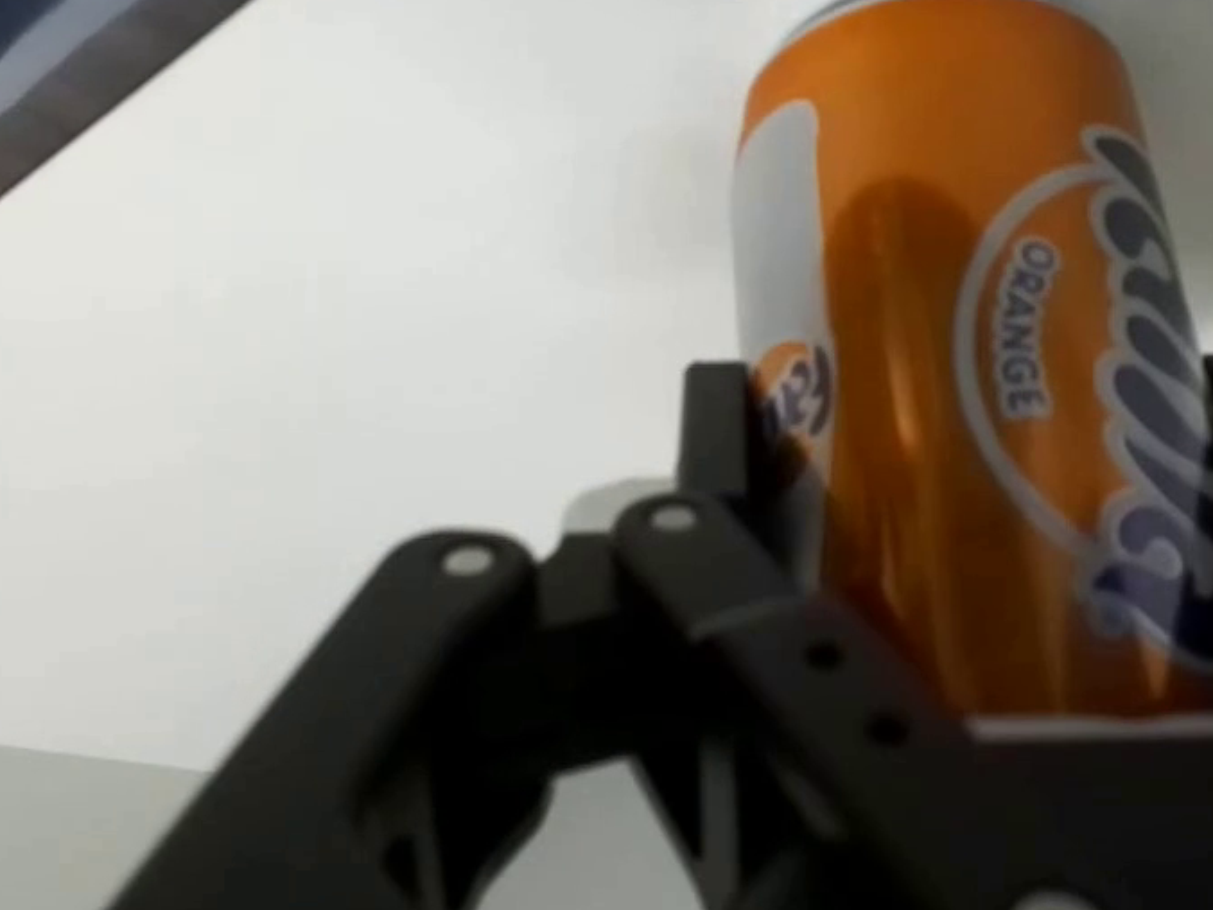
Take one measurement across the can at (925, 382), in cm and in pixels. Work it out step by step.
Physical span ≈ 4.8 cm
Endpoints: (771, 418), (1191, 322)
Apparent span = sqrt((1191 - 771)^2 + (418 - 322)^2) = 431 px
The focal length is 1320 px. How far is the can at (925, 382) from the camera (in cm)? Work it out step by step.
Distance from the camera = focal length * physical span / apparent span = 1320 * 4.8 / 431 = 14.7 cm
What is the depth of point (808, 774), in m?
0.09
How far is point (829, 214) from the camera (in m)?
0.15
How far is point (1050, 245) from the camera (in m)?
0.14
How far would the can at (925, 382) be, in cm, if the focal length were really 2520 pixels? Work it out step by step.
Distance from the camera = focal length * physical span / apparent span = 2520 * 4.8 / 431 = 28.1 cm
